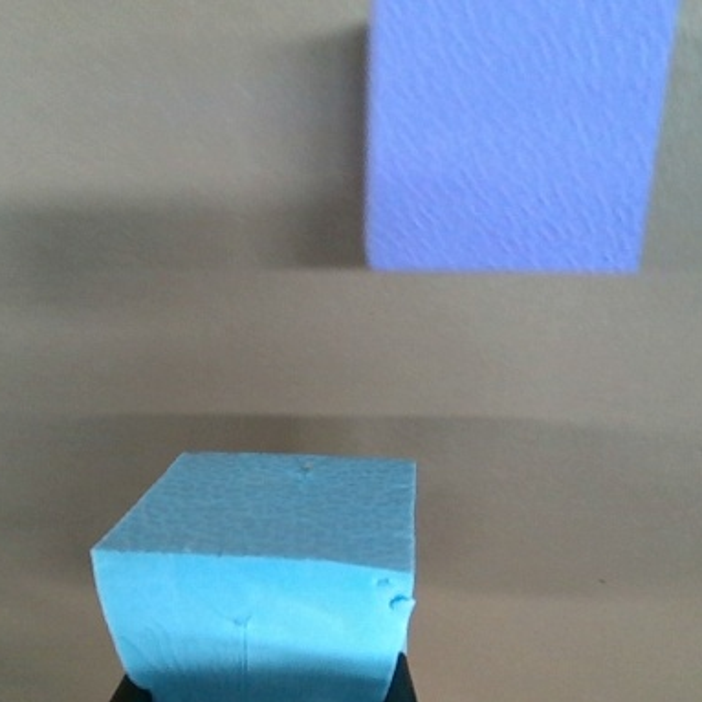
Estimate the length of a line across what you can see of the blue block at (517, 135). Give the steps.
Real size ~ 5.7 cm
Opposite edges: (369, 135), (657, 135)
Size in the image = 657 - 369 = 288 px
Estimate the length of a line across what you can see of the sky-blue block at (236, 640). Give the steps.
Real size ~ 5.5 cm
Opposite edges: (112, 634), (401, 648)
Size in the image = sqrt((401 - 112)**2 + (648 - 634)**2) = 289 px
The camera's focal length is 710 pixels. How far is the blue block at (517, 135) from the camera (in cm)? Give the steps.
Depth = focal length * real size / size in the image = 710 * 5.7 / 288 = 14.1 cm
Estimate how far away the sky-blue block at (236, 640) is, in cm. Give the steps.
Depth = focal length * real size / size in the image = 710 * 5.5 / 289 = 13.5 cm
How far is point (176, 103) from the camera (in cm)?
19.3
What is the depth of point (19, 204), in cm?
20.6
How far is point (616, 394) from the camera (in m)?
0.217
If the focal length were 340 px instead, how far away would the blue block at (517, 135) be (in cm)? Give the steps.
Depth = focal length * real size / size in the image = 340 * 5.7 / 288 = 6.7 cm
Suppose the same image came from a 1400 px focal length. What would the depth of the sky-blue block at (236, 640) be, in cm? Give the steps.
Depth = focal length * real size / size in the image = 1400 * 5.5 / 289 = 26.6 cm
